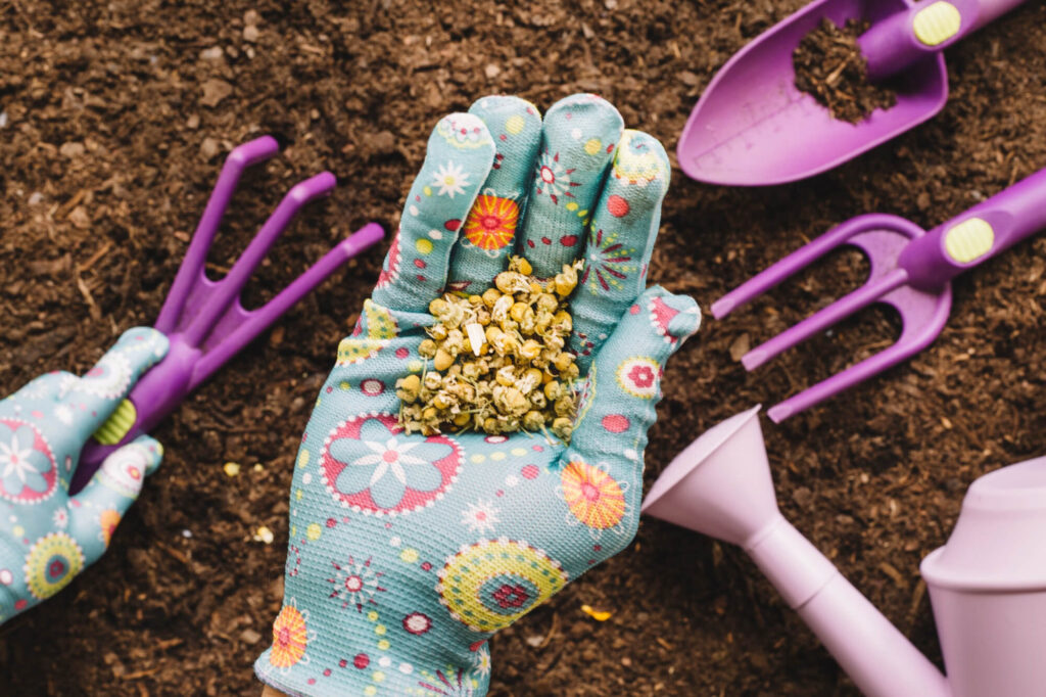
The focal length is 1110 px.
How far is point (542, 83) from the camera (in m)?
0.477
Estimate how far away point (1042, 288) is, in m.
0.464
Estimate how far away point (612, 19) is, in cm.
47.5
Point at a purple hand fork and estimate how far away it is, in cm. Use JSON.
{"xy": [218, 306], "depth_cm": 45.6}
